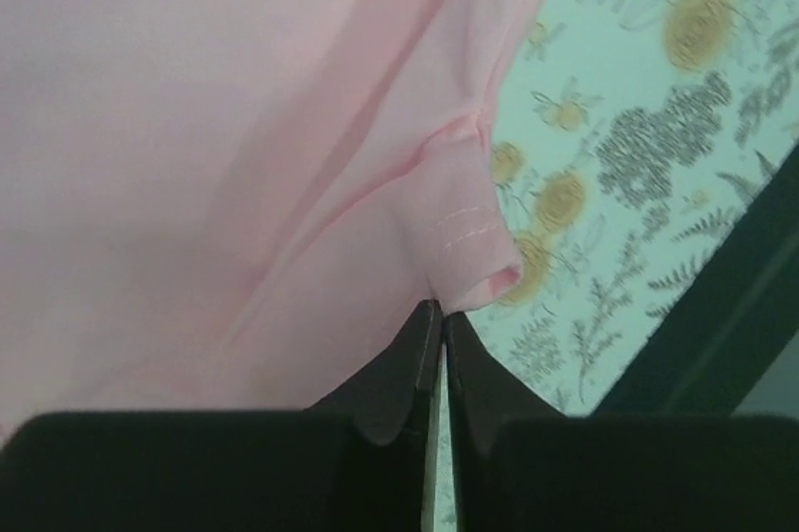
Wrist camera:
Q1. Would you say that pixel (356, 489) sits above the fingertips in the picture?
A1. No.

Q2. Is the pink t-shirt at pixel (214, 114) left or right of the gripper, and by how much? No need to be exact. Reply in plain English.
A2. The arm's lateral step to align the jaws with the pink t-shirt at pixel (214, 114) is 3 in left.

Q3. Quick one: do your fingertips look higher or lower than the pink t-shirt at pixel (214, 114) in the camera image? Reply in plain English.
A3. In the camera image, the fingertips appear lower than the pink t-shirt at pixel (214, 114).

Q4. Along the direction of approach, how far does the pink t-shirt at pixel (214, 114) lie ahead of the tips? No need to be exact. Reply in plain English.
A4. Depth-wise, along the approach, the pink t-shirt at pixel (214, 114) lies in front of the fingers by 3 in.

